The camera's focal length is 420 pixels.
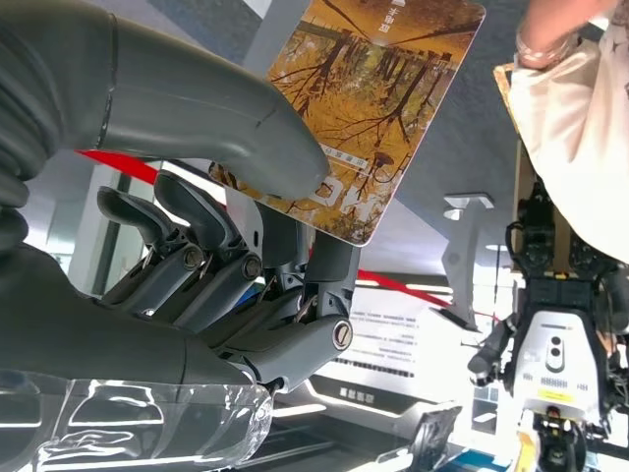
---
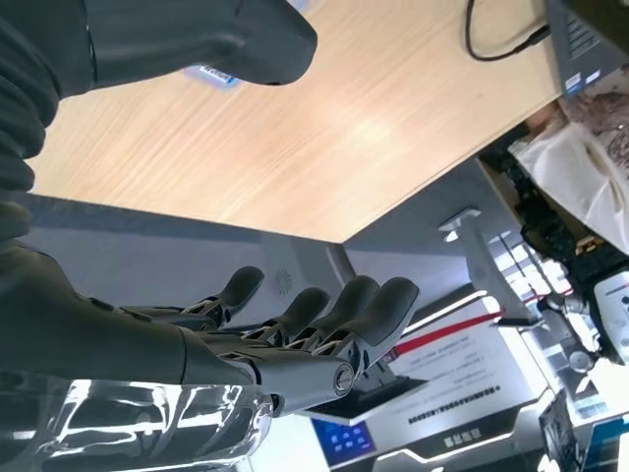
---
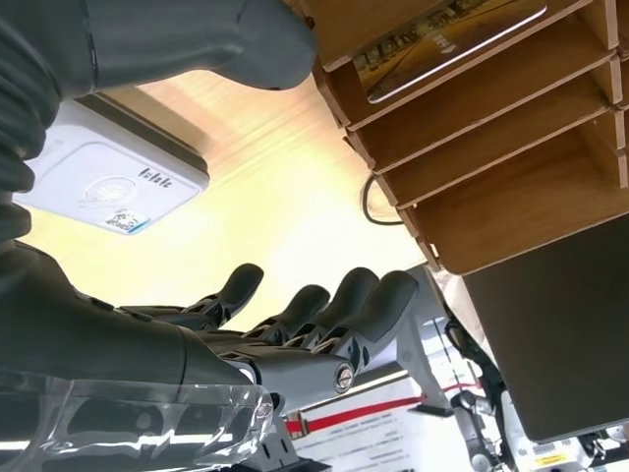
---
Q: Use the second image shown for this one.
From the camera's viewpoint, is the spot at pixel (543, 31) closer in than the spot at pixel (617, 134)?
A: Yes.
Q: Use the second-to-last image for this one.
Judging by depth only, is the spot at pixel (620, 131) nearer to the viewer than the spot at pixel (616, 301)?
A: Yes.
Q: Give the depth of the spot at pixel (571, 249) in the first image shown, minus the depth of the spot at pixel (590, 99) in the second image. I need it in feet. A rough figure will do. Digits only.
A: 3
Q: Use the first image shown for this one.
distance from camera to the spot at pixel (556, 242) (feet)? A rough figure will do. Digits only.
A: 5
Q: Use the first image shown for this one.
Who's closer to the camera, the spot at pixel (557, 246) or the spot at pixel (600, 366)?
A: spot at pixel (600, 366)
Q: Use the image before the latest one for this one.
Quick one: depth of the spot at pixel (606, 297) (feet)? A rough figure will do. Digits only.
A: 5
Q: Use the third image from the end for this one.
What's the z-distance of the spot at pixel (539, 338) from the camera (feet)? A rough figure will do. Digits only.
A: 5
